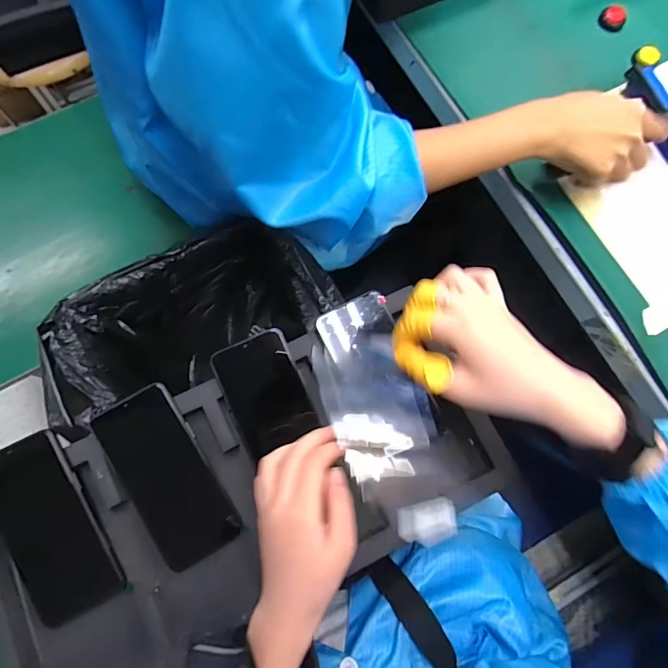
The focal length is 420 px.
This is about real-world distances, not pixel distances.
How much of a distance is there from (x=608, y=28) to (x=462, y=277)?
1.667 feet

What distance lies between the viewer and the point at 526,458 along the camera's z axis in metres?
1.092

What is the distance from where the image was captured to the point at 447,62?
54.1cm

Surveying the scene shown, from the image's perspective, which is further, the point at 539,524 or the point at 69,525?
the point at 539,524

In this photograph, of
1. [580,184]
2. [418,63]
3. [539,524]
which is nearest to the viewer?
[580,184]

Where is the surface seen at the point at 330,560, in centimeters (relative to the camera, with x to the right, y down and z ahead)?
(-0.3, 16.2, 30.2)

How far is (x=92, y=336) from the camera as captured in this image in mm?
540

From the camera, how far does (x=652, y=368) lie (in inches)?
16.92

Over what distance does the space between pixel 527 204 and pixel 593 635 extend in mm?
910

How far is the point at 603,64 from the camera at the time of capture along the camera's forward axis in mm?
553

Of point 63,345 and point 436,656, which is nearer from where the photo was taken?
point 436,656

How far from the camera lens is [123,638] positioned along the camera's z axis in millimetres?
370

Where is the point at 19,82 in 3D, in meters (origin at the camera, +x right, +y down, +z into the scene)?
(-0.616, -0.492, 0.819)

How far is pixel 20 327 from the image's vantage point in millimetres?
623

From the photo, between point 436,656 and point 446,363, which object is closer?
point 446,363

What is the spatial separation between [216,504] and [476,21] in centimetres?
66.1

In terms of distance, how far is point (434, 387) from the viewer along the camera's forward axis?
11.53 inches

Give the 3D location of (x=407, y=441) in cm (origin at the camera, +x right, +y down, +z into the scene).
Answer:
(7.3, 10.8, 42.4)

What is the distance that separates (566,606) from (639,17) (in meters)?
1.072

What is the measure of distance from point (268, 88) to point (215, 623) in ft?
1.426

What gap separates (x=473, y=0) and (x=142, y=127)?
0.472 m

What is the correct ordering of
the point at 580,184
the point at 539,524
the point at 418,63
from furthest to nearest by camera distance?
1. the point at 539,524
2. the point at 418,63
3. the point at 580,184

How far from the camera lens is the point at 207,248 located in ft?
1.903
